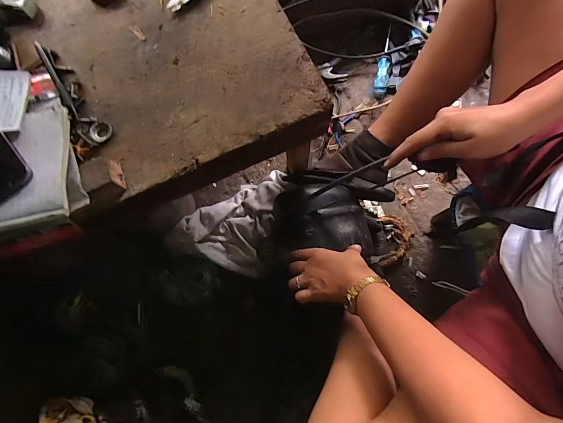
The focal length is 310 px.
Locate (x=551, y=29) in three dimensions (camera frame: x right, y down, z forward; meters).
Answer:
(0.346, -0.233, 0.395)

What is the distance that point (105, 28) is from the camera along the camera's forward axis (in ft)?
1.52

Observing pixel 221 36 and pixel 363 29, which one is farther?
pixel 363 29

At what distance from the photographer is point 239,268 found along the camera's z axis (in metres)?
0.68

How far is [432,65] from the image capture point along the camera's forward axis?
1.613 ft

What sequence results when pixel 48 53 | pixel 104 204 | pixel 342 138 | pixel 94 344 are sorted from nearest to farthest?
pixel 104 204 → pixel 48 53 → pixel 94 344 → pixel 342 138

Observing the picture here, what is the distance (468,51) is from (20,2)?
66.9 centimetres

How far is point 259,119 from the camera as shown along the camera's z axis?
1.374 feet

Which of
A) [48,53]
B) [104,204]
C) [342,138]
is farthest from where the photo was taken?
[342,138]

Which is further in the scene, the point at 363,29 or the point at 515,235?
the point at 363,29

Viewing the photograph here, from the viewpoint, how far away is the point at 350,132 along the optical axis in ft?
2.50

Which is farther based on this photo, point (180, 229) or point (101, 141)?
point (180, 229)

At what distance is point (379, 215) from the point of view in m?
0.71

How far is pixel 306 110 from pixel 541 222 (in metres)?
0.29

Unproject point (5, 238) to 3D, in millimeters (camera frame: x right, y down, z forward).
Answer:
(-320, 32, 357)

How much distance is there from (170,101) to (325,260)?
1.052ft

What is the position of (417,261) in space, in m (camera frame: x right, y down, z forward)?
(0.304, 0.111, 0.687)

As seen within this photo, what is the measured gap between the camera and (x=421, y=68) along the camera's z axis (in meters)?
0.50

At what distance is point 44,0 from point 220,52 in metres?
0.30

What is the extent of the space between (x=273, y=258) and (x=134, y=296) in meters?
0.30

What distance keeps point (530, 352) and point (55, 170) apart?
567 mm

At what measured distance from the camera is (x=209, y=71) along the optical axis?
438 mm

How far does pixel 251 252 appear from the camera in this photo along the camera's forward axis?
26.80 inches
